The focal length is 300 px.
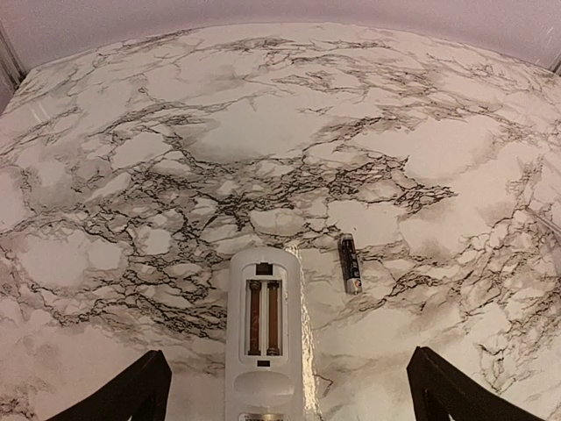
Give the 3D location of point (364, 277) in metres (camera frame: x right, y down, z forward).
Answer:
(0.055, 0.042, 0.199)

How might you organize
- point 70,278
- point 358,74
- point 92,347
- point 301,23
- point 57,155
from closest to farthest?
point 92,347 → point 70,278 → point 57,155 → point 358,74 → point 301,23

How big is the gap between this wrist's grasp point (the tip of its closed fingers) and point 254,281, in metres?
0.084

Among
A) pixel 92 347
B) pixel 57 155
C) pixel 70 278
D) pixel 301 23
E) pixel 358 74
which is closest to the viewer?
pixel 92 347

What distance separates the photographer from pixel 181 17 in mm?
366

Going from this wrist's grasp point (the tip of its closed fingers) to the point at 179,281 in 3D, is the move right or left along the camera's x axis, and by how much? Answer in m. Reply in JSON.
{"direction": "left", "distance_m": 0.074}

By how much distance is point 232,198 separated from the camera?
0.224 meters

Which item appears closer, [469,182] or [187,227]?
[187,227]

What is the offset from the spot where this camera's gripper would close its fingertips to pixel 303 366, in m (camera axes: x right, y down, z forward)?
(0.010, 0.040, 0.076)

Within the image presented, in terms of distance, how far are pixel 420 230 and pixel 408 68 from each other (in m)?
0.243

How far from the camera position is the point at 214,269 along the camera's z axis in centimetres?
19.6

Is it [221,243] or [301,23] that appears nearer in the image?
[221,243]

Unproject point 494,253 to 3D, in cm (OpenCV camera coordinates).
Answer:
(18.2, 3.1, 21.3)

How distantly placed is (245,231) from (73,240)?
0.475ft

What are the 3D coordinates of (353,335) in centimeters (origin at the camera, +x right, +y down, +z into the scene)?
(4.4, 7.7, 17.9)

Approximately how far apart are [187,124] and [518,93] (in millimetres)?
498

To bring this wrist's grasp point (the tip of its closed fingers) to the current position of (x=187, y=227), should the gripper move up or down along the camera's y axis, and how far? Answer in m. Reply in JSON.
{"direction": "up", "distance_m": 0.045}

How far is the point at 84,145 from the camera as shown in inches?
9.68

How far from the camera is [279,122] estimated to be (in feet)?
0.874

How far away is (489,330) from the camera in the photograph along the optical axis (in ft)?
0.591

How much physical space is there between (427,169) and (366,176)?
64mm

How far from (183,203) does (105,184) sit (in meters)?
0.080

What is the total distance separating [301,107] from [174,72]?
0.161m

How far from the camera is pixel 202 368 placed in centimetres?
16.3

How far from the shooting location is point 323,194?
0.230 meters

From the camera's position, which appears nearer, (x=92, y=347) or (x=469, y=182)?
(x=92, y=347)

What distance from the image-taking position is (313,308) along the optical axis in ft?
0.614
